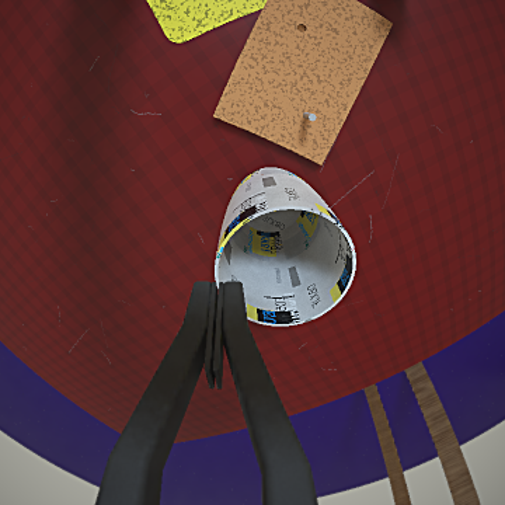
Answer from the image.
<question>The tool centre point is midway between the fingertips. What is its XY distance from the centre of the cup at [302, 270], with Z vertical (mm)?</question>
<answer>35 millimetres</answer>
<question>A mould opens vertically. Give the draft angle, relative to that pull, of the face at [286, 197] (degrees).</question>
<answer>0 degrees</answer>
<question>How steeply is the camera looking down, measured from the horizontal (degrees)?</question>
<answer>60 degrees</answer>
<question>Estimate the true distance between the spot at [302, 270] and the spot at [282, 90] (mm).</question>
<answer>137 millimetres</answer>
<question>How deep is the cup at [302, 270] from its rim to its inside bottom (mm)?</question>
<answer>110 millimetres</answer>
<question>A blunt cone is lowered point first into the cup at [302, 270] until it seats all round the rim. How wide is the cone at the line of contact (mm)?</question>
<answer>73 millimetres</answer>
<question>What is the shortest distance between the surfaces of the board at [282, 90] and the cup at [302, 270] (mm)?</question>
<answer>17 millimetres</answer>
